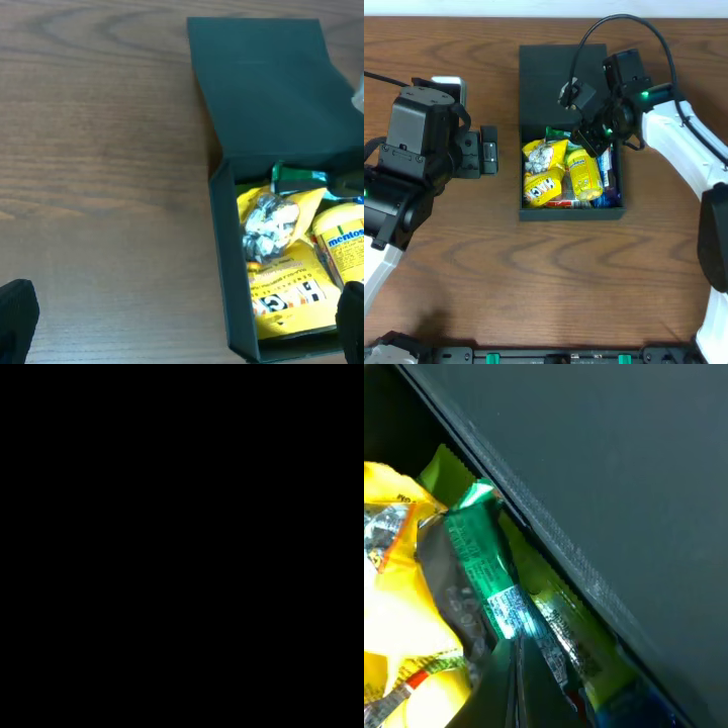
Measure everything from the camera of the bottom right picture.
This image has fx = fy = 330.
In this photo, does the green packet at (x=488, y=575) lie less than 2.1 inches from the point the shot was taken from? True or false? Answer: False.
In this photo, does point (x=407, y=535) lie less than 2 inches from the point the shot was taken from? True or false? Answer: False.
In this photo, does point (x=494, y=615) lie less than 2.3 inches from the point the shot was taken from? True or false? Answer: False.
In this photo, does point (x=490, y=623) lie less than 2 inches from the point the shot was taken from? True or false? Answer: False.
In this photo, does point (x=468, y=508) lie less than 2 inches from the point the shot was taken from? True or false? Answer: False.
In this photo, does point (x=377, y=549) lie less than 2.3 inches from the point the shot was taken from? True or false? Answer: False.
